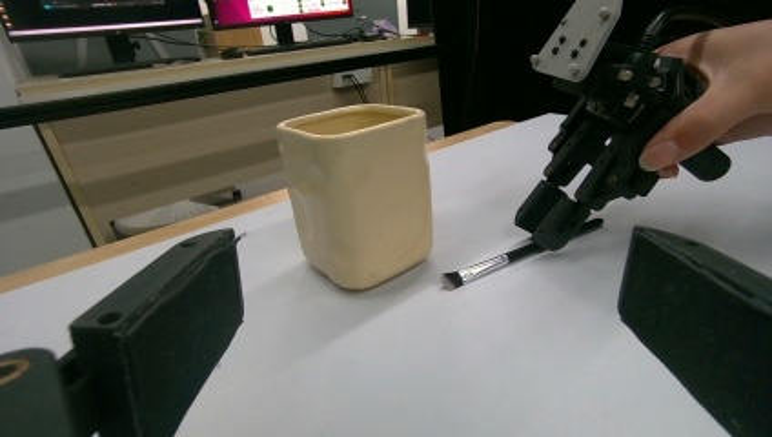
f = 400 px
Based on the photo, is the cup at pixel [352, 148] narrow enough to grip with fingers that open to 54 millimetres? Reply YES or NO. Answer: NO
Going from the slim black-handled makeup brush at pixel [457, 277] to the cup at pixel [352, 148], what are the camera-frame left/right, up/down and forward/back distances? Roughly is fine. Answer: Left: 67 millimetres, up: 80 millimetres and back: 43 millimetres
